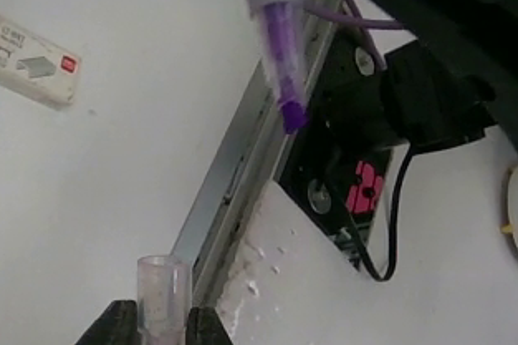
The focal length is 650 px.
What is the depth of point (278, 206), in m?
0.49
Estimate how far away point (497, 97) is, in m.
0.15
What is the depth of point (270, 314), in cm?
46.9
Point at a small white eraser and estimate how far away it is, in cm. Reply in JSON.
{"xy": [19, 60], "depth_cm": 34.2}
